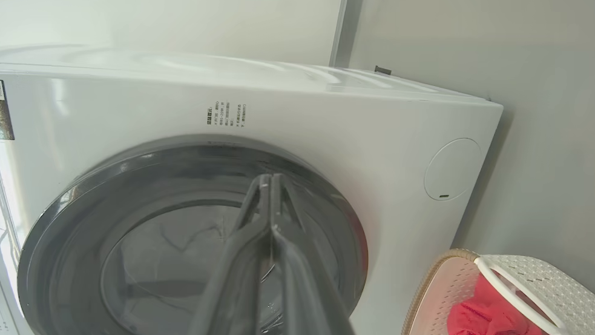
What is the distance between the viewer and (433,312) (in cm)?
48.9

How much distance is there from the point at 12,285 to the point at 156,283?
0.708 feet

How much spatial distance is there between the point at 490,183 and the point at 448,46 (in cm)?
29.7

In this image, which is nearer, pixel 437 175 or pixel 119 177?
pixel 119 177

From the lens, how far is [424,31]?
69.8 centimetres

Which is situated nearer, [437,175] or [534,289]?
[534,289]

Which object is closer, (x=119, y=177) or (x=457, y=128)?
(x=119, y=177)

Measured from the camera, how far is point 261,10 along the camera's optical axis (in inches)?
34.18

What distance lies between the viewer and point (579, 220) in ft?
1.264

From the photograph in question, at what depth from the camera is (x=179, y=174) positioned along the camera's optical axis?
1.192ft

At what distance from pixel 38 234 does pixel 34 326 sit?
0.149 m

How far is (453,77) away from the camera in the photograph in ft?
2.000

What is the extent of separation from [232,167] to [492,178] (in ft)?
1.441

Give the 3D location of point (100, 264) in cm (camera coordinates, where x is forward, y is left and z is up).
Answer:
(39.8, 27.7, -13.6)

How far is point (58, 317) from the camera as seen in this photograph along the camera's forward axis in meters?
0.389

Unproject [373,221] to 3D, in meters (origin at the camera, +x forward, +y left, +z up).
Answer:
(0.496, -0.125, -0.090)

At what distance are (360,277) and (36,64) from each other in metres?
0.546

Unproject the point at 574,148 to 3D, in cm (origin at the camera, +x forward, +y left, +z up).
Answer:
(39.5, -36.4, 2.5)

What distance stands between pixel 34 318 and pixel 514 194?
2.392ft

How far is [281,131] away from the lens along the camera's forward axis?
0.402 metres

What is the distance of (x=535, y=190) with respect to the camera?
1.457ft
